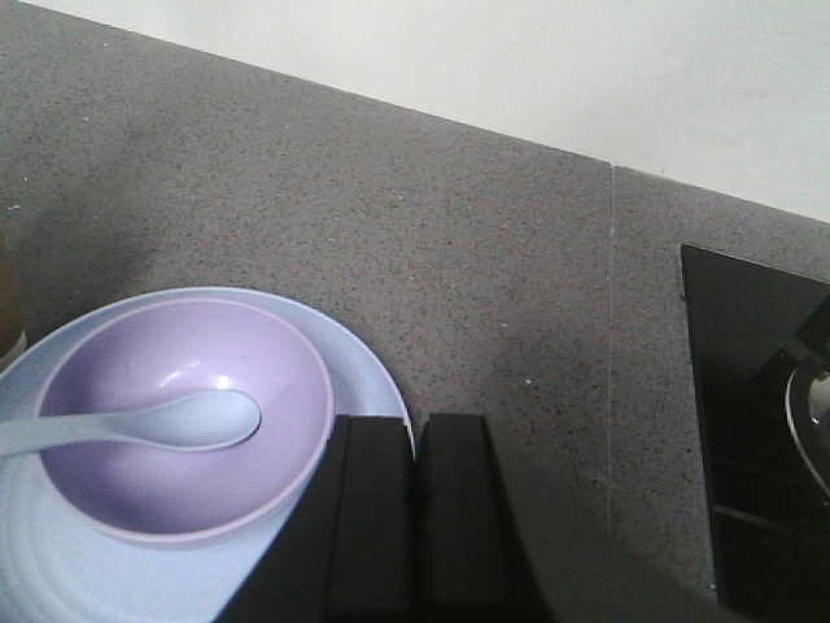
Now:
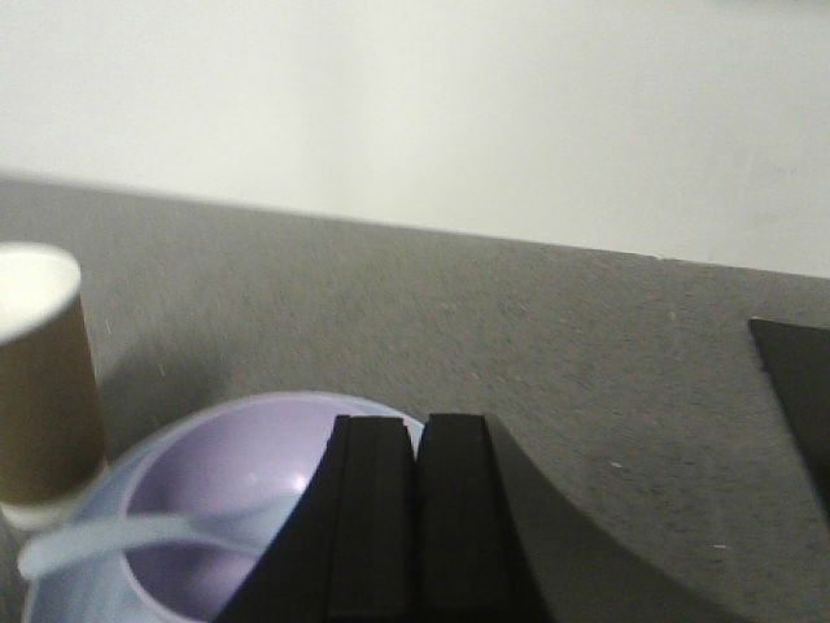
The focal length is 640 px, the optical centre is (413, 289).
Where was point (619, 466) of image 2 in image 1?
[530, 383]
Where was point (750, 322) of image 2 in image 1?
[682, 247]
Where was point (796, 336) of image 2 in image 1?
[722, 267]
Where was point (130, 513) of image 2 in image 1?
[45, 406]
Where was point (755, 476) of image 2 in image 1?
[651, 405]
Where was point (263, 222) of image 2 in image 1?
[205, 69]
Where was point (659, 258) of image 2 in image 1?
[612, 166]
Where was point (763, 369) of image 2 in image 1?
[683, 297]
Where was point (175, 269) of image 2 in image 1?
[103, 116]
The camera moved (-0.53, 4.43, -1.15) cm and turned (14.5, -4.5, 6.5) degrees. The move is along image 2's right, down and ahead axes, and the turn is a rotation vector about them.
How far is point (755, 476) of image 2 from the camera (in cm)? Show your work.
Match in image 1: (651, 405)
Lens distortion: small
Corrected for the turn = (651, 405) rotated by (-14.5, 4.5, -6.5) degrees = (755, 556)
Disparity in y = 556 - 476 = 80 px
Pixels from centre = 556 - 289 = 267 px
Depth = (focal length * move down - pixels from centre * move ahead) / disparity = (640 * 4.43 - 267 * (-1.15)) / 80 = (2835.2 - (-307.05)) / 80 = 3142.25 / 80 = 39.3 cm
